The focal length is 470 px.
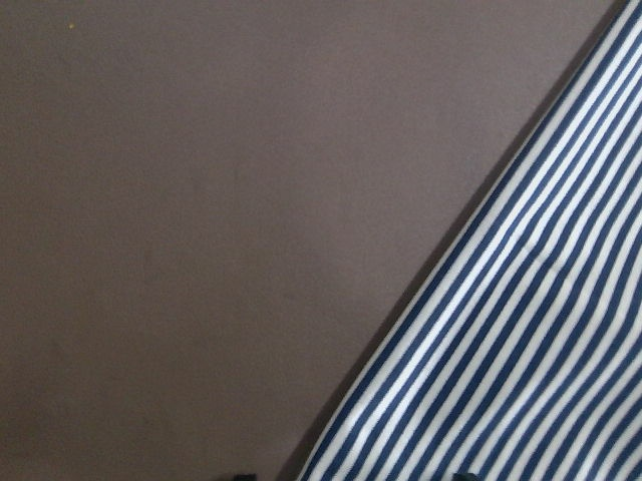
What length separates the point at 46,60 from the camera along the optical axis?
15.7cm

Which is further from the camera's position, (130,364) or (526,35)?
(526,35)

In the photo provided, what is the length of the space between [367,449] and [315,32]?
0.145m

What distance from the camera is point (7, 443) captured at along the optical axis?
144mm

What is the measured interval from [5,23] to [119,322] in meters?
0.109

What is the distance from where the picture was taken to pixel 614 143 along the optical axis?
0.565 ft

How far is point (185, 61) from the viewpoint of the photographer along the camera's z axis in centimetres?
16.2

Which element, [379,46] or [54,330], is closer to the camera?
[54,330]

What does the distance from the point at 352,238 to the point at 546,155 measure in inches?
3.07

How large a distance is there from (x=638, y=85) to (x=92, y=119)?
19.8cm

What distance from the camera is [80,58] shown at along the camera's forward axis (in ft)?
0.521

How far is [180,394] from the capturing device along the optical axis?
0.151m

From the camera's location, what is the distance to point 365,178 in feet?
0.542

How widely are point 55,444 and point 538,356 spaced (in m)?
0.160

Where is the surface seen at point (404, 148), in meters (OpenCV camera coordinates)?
(0.030, -0.034, 0.168)

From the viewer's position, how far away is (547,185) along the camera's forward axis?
0.553 feet

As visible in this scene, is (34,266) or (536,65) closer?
(34,266)

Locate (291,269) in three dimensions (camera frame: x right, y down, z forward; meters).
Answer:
(-0.010, 0.009, 0.159)

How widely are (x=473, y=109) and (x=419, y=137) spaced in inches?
0.93

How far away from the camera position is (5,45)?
0.156m

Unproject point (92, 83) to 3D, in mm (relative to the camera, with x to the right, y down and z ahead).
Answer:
(-78, -54, 158)
